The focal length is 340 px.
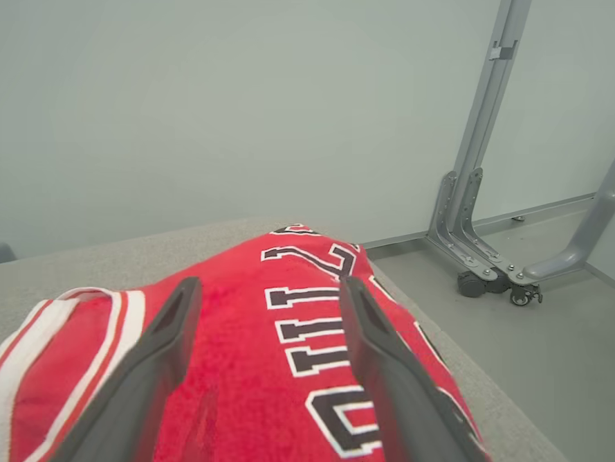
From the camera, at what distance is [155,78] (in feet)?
1.726

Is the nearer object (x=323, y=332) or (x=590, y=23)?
(x=323, y=332)

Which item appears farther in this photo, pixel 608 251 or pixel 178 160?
pixel 608 251

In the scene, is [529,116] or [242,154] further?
[529,116]

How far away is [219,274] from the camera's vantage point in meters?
0.179

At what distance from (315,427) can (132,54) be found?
22.66 inches

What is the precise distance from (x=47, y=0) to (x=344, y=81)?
47.7cm

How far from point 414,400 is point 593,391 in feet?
2.518

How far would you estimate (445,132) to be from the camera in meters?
0.800

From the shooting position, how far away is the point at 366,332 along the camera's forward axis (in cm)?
8.4

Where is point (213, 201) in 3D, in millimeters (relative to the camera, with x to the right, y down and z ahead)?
(-190, -60, 662)

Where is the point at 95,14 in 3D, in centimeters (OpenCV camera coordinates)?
(-30.2, -31.0, 45.8)

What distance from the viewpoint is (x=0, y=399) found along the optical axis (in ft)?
0.399

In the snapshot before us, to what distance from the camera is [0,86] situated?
0.444 meters

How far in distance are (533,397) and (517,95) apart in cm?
62.3

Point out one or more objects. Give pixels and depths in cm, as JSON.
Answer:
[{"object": "garment", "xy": [236, 379], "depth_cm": 13.4}]

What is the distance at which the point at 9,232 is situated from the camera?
53.5cm

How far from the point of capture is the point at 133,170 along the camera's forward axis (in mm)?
574
